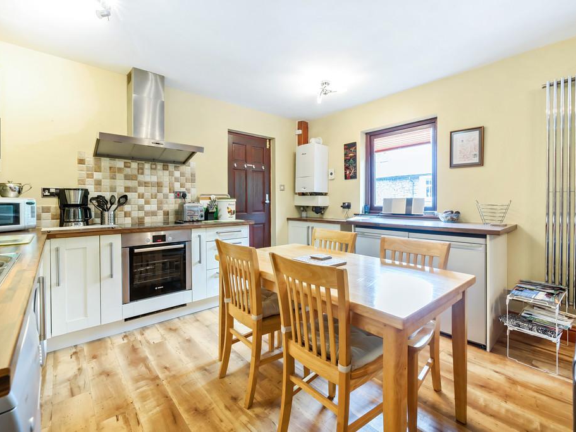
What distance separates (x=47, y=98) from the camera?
245cm

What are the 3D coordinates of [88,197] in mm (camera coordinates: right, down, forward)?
(-1916, -182, 2594)

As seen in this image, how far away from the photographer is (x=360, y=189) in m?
3.82

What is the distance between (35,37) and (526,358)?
4556 millimetres

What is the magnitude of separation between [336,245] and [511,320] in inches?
55.1

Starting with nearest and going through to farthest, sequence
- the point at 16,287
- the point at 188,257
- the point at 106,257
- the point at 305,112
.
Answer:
the point at 16,287, the point at 106,257, the point at 188,257, the point at 305,112

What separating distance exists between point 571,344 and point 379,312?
7.65 feet

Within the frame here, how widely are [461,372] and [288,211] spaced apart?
10.6 ft

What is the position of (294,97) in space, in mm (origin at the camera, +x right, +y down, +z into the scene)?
(79, -1508, 3497)

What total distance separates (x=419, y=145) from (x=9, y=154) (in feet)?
13.5

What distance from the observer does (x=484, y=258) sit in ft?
7.15

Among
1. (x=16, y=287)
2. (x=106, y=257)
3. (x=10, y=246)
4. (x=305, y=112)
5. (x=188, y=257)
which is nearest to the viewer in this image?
(x=16, y=287)

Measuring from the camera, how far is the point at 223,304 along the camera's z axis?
1904mm

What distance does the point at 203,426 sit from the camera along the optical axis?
1.41 meters

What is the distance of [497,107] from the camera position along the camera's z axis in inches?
106

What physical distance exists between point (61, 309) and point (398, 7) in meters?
3.33

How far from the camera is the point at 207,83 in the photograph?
10.1 feet

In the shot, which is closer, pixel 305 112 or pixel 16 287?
pixel 16 287

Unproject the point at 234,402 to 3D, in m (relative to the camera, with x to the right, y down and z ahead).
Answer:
(-0.31, 1.07, 1.58)

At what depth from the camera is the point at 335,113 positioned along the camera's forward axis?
411cm

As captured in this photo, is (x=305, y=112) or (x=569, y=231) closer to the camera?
(x=569, y=231)

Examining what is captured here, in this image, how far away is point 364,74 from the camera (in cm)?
290
